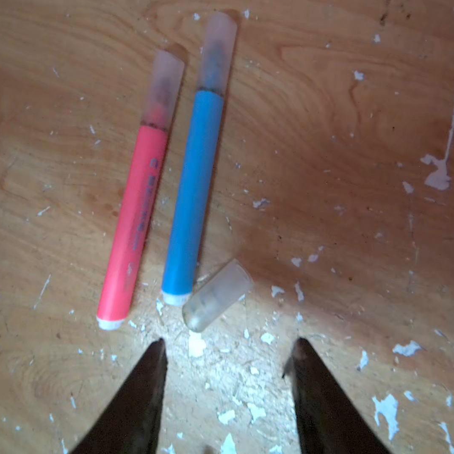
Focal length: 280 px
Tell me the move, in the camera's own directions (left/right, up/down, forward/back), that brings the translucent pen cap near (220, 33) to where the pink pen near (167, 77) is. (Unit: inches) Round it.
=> Left by 1 in, down by 1 in and forward by 0 in
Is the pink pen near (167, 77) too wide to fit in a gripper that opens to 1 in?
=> Nope
